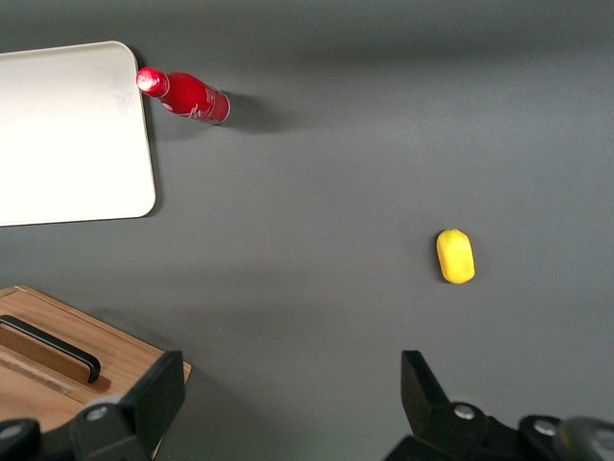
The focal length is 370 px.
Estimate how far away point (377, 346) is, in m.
0.61
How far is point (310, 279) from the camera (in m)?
0.60
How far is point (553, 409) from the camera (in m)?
0.60
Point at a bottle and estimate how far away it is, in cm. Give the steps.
Pixel: (185, 96)
Opposite edges: (175, 114), (190, 75)
Apparent size = sqrt((190 - 175)^2 + (114 - 75)^2) = 42 px
Physical size: about 5.1 cm
Depth = focal length * physical size / apparent size = 370 * 5.1 / 42 = 44.9 cm
